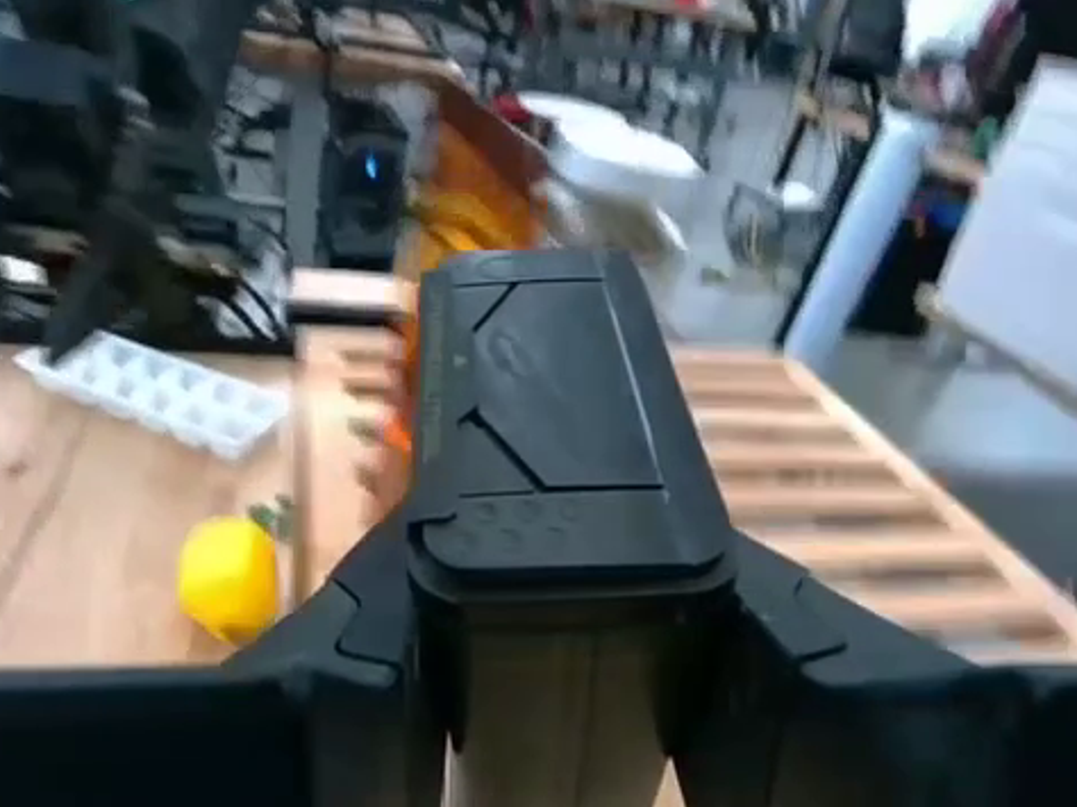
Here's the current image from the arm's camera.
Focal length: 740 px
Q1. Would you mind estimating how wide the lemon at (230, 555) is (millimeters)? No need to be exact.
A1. 48

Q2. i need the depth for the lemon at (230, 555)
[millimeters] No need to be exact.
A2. 366

